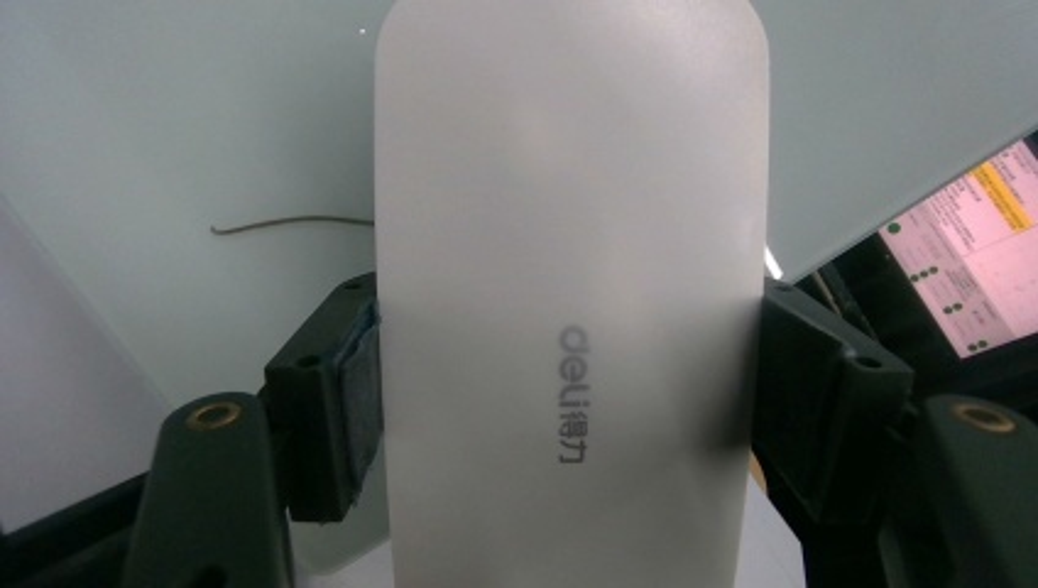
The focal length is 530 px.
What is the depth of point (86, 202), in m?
0.117
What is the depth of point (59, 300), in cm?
11.8
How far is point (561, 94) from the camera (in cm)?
8.5
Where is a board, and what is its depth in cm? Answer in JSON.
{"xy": [184, 121], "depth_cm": 11.6}
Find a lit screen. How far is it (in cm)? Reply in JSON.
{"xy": [968, 258], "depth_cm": 128.8}
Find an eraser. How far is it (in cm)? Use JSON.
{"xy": [569, 184], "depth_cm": 8.6}
